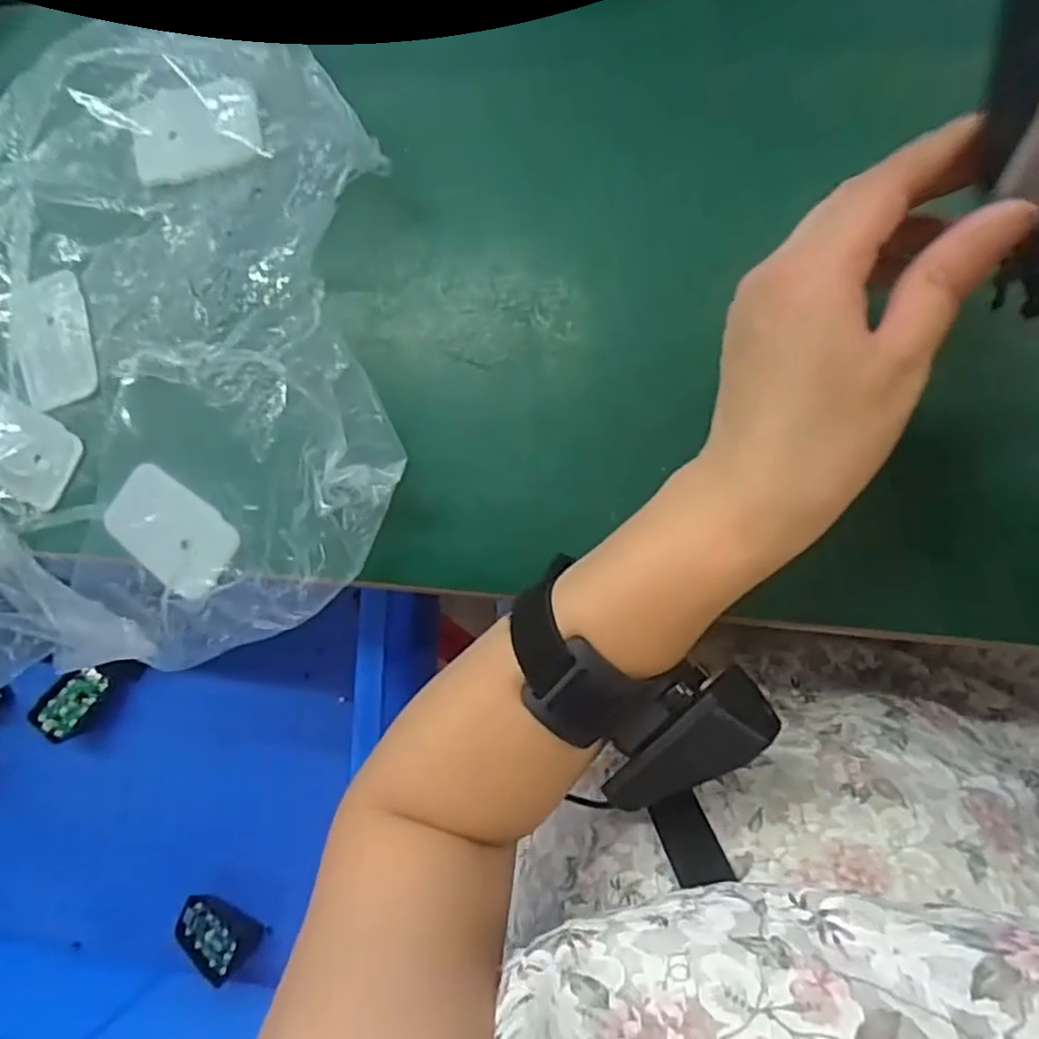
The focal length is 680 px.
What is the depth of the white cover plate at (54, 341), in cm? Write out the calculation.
Edges: (38, 279), (67, 406)
Physical size ≈ 6.6 cm
Apparent size = √((67 − 38)² + (406 − 279)²) = 130 px
Distance = focal length × physical size / apparent size = 680 × 6.6 / 130 = 34.5 cm
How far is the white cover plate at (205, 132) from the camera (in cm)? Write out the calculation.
Edges: (132, 144), (259, 119)
Physical size ≈ 6.3 cm
Apparent size = √((259 − 132)² + (144 − 119)²) = 129 px
Distance = focal length × physical size / apparent size = 680 × 6.3 / 129 = 33.2 cm
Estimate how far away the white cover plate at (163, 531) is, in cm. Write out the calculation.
Edges: (116, 494), (224, 572)
Physical size ≈ 6.5 cm
Apparent size = √((224 − 116)² + (572 − 494)²) = 133 px
Distance = focal length × physical size / apparent size = 680 × 6.5 / 133 = 33.2 cm
